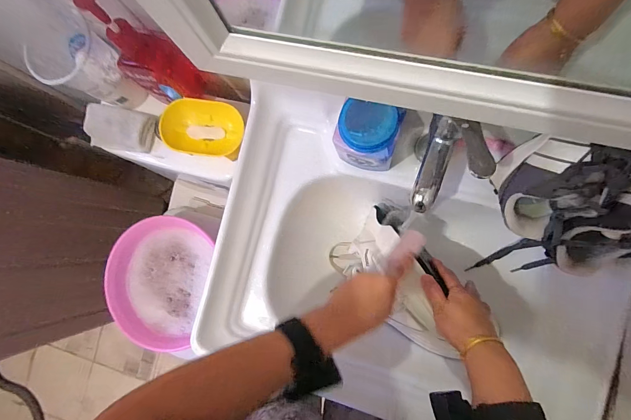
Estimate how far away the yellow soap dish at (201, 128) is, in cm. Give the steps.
Edge pixels: (158, 123), (244, 132)
True size ~ 15.0 cm
Size in the image = sqrt((244 - 158)**2 + (132 - 123)**2) = 86 px
Focal length ~ 320 px
Distance from the camera = focal length * true size / size in the image = 320 * 15.0 / 86 = 55.8 cm
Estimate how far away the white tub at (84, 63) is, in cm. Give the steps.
Edge pixels: (51, 24), (132, 109)
True size ~ 20.2 cm
Size in the image = sqrt((132 - 51)**2 + (109 - 24)**2) = 117 px
Distance from the camera = focal length * true size / size in the image = 320 * 20.2 / 117 = 55.2 cm
